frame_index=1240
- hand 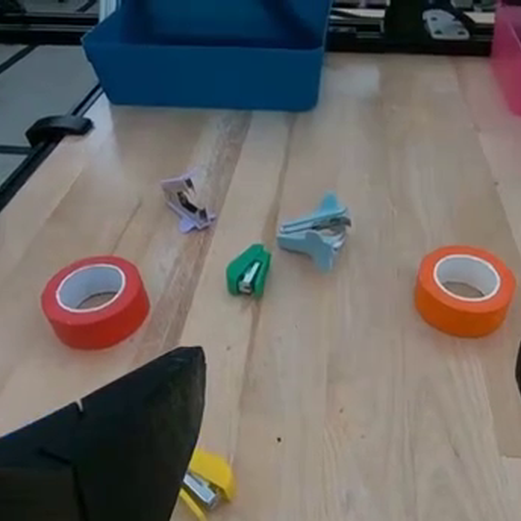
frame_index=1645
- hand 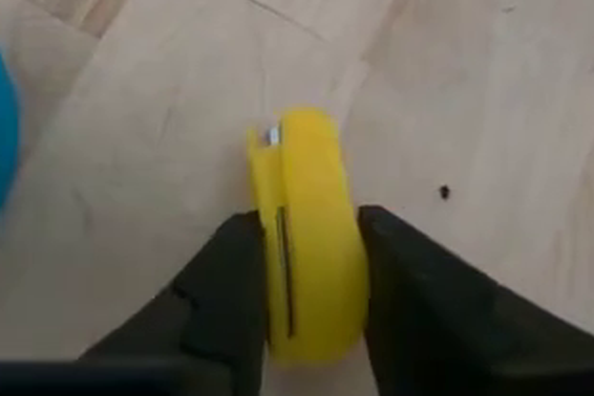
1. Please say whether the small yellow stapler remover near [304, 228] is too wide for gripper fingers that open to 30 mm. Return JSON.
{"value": false}
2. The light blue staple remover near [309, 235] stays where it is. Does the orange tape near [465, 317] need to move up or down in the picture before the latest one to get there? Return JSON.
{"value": "up"}
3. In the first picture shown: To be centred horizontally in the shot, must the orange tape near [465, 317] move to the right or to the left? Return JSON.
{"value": "left"}
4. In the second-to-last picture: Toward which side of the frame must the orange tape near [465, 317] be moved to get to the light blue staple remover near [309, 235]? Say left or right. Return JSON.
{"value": "left"}
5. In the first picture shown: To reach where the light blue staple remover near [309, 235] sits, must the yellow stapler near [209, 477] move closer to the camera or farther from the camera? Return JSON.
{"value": "farther"}
